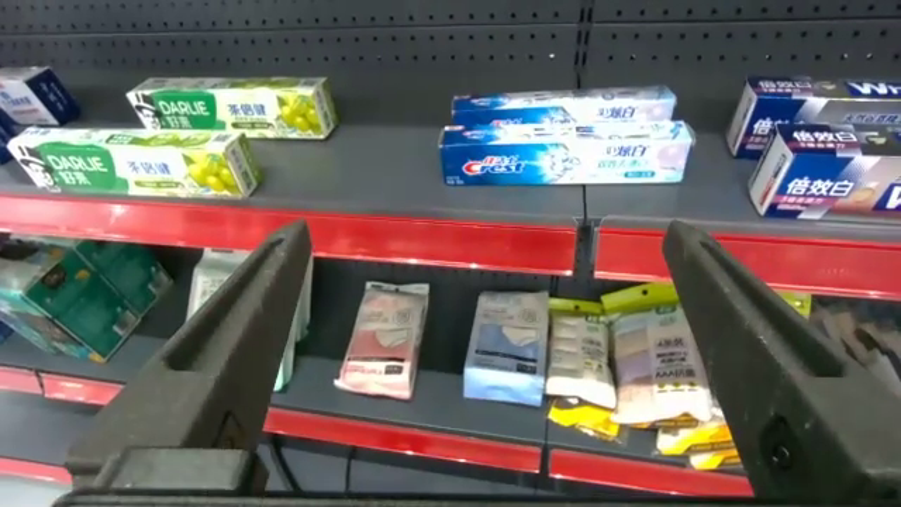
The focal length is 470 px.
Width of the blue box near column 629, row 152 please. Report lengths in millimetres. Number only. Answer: 46
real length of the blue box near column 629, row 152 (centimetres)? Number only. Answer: 19.5
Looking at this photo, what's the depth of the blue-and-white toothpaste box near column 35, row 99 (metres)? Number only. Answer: 0.529
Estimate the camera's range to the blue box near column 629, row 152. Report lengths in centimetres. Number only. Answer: 37.1
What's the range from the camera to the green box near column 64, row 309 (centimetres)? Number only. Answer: 73.8
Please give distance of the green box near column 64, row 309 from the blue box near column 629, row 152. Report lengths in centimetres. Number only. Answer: 85.6
